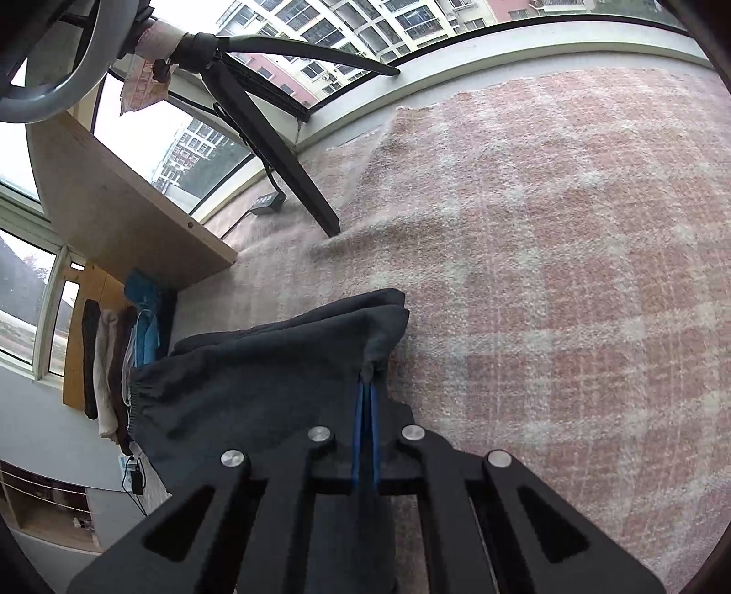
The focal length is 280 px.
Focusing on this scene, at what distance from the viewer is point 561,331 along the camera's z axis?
10.3 centimetres

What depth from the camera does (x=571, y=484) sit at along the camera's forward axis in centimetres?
7.8

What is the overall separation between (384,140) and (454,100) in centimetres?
7.3

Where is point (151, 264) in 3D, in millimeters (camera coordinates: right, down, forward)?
(-363, -75, 380)

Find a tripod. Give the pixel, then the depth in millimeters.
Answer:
(283,151), 169 millimeters

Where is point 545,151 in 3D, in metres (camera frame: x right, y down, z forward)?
(0.111, -0.095, 0.125)

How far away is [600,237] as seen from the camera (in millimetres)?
98

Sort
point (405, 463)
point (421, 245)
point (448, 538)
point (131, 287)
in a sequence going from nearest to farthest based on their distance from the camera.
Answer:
point (448, 538) < point (405, 463) < point (421, 245) < point (131, 287)

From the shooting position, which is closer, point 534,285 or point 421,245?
point 534,285

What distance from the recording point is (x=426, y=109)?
0.651 feet

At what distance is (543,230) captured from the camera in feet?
0.39

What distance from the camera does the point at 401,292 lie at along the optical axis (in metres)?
0.16

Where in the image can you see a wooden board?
[128, 215]

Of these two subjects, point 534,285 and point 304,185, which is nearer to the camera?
point 534,285

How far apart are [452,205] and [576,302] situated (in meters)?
0.09

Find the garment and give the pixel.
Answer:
(255, 389)

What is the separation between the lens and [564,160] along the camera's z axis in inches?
4.58

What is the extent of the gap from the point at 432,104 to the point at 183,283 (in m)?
0.47

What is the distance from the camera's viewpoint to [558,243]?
113mm

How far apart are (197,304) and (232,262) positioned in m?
0.12
